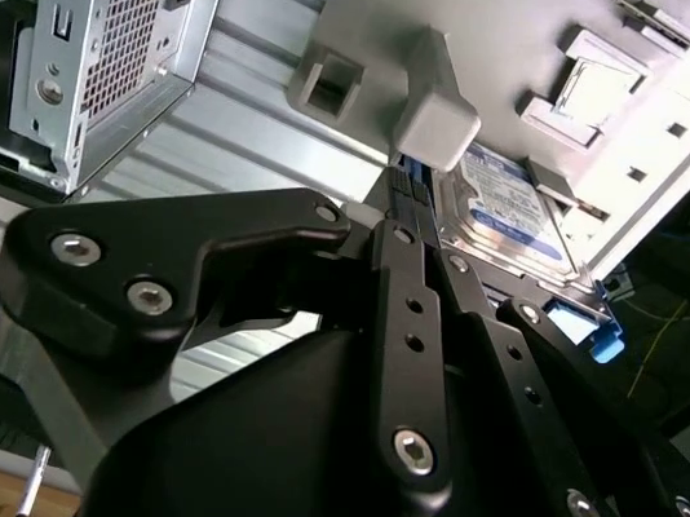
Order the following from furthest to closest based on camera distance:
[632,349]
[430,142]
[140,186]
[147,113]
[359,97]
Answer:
1. [632,349]
2. [140,186]
3. [359,97]
4. [147,113]
5. [430,142]

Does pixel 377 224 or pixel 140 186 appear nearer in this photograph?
pixel 377 224

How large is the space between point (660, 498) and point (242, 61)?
335 mm

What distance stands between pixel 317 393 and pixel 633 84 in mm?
327

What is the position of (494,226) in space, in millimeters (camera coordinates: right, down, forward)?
(77, -16, 259)

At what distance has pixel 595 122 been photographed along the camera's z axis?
323 millimetres

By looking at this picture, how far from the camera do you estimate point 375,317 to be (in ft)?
0.30

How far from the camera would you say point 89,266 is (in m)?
0.07

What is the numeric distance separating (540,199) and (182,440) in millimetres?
299

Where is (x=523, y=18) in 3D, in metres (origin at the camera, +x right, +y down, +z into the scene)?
(0.110, -0.148, 0.303)

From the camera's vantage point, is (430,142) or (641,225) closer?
(430,142)

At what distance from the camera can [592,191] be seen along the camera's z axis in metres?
0.37

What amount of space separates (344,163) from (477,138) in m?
0.10

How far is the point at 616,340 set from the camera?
241 mm

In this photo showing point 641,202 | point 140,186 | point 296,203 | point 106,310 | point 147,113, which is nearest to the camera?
point 106,310

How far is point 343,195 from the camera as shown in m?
0.40

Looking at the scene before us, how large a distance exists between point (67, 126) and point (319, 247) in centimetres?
13.4

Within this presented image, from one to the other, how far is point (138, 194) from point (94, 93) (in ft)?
0.61

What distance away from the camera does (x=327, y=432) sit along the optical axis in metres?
0.07

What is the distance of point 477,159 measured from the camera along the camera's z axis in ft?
1.05

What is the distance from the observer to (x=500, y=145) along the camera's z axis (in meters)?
0.35

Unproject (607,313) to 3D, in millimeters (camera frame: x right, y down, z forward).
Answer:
(131, 27, 248)

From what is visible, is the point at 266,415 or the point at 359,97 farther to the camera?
the point at 359,97
